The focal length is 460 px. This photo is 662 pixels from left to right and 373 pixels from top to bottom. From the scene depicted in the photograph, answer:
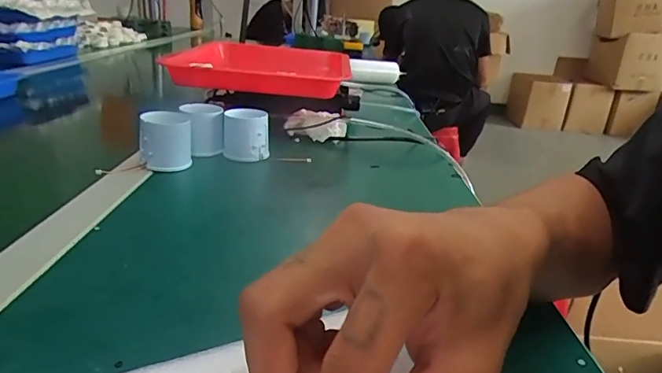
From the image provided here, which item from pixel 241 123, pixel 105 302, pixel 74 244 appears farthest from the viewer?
pixel 241 123

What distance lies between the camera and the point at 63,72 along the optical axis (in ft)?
3.581

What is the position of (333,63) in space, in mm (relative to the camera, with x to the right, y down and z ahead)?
(5, -239, 887)

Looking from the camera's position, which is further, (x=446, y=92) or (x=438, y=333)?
(x=446, y=92)

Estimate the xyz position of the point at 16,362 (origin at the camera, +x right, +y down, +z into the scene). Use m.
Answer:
(-0.160, 0.089, 0.232)

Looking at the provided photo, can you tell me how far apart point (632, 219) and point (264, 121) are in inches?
14.59

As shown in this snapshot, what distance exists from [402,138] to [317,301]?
510mm

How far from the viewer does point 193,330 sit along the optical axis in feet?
0.876

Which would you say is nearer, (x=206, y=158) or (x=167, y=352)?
(x=167, y=352)

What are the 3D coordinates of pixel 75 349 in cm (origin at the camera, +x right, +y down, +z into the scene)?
(-13.5, 8.6, 24.1)

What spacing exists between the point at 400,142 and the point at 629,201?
36.6 centimetres

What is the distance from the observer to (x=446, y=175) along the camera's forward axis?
604 millimetres

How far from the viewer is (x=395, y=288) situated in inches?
5.59

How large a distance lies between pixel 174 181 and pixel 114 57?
1.062m

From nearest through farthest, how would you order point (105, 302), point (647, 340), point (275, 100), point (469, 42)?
point (105, 302) < point (275, 100) < point (647, 340) < point (469, 42)

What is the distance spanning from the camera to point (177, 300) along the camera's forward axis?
0.957 ft

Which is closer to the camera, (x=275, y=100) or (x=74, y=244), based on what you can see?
(x=74, y=244)

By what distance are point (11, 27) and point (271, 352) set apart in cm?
113.5

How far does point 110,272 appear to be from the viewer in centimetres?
30.8

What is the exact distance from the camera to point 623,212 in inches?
11.64

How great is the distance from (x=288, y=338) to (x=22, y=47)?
1.101 meters

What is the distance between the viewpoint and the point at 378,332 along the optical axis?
13.8 centimetres

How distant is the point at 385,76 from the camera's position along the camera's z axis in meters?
1.163
